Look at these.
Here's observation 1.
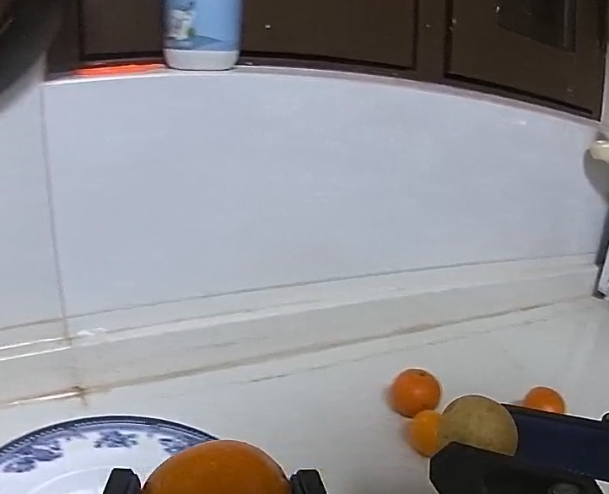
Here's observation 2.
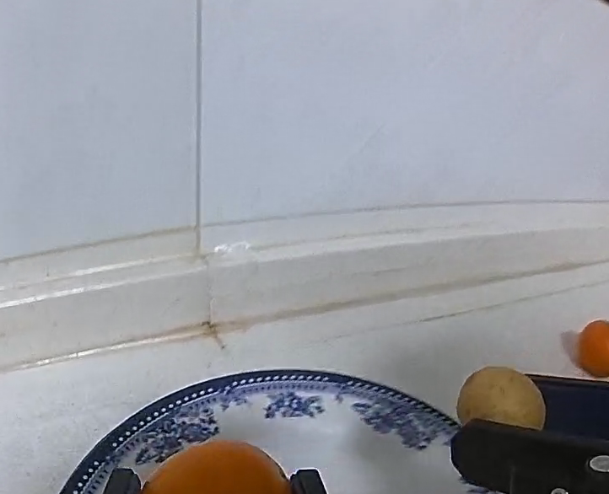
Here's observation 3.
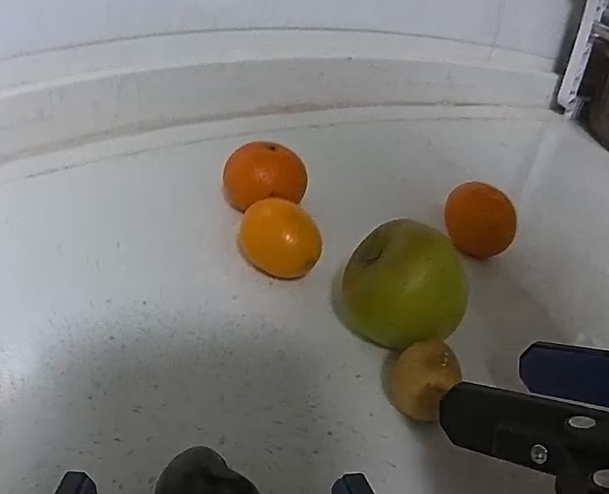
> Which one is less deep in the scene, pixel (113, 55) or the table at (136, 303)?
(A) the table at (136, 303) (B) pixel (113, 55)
A
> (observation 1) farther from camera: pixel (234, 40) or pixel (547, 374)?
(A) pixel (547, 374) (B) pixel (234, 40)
A
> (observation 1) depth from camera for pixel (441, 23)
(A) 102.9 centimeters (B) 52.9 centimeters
B
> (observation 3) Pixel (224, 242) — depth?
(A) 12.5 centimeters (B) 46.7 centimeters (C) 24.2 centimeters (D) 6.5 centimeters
C
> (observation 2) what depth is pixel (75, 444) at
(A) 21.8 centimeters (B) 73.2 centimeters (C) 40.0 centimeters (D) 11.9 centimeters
A
